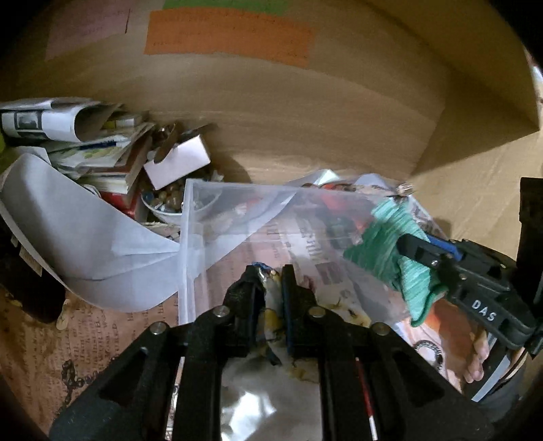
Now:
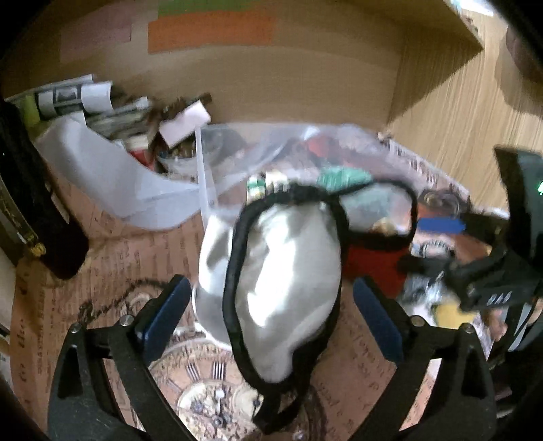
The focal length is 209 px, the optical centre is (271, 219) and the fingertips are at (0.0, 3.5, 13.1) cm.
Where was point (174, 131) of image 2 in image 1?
[163, 171]
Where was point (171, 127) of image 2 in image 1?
[159, 166]
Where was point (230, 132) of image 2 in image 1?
[231, 190]
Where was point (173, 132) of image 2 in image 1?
[162, 172]
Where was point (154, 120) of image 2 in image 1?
[140, 152]
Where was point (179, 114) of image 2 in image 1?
[171, 151]
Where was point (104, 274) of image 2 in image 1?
[83, 339]
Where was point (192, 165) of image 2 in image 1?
[180, 218]
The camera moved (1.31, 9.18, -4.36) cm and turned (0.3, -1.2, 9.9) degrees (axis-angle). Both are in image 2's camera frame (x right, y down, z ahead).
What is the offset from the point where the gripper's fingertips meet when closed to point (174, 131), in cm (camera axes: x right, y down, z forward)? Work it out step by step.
In image 1: (163, 171)
Lens distortion: too large to triangulate
Depth ≈ 24.9 cm
Right of the camera ≈ -13.4 cm
Down from the camera ≈ -12.3 cm
From the fingertips = (right, down, depth) - fingertips = (-13.4, -12.3, 24.9) - (0.0, 3.5, 13.1) = (-13.4, -15.8, 11.8) cm
Would the fingertips close on that exact spot? no
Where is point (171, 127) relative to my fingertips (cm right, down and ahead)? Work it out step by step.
In image 1: (159, 166)
Lens distortion: too large to triangulate
Depth ≈ 24.5 cm
Right of the camera ≈ -13.8 cm
Down from the camera ≈ -12.8 cm
From the fingertips = (right, down, depth) - fingertips = (-13.8, -12.8, 24.5) - (0.0, 3.5, 13.1) = (-13.8, -16.3, 11.4) cm
Would the fingertips close on that exact spot? no
